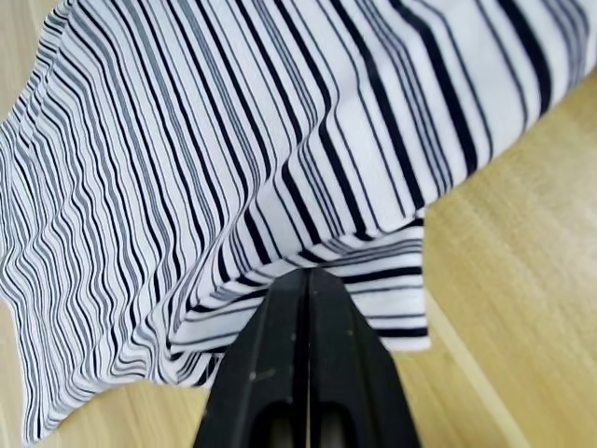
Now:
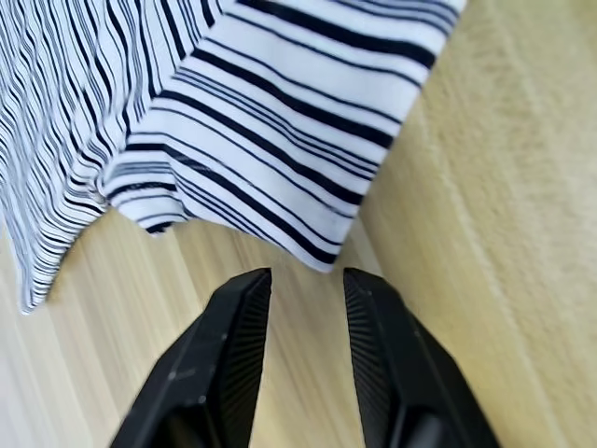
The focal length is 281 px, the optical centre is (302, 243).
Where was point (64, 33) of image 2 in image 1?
[130, 192]
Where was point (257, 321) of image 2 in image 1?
on the gripper
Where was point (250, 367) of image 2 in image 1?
on the gripper
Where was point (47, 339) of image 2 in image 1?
out of view
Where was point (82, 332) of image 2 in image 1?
out of view
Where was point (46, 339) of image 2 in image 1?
out of view
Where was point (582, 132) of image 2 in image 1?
out of view
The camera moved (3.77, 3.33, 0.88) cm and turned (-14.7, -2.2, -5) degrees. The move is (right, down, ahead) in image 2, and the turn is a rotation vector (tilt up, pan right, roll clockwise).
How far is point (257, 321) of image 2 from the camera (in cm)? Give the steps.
Match in image 1: it moves with the camera, so can't triangulate
Estimated depth ≈ 8.1 cm
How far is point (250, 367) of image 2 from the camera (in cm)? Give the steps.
Match in image 1: it moves with the camera, so can't triangulate
Estimated depth ≈ 7.1 cm
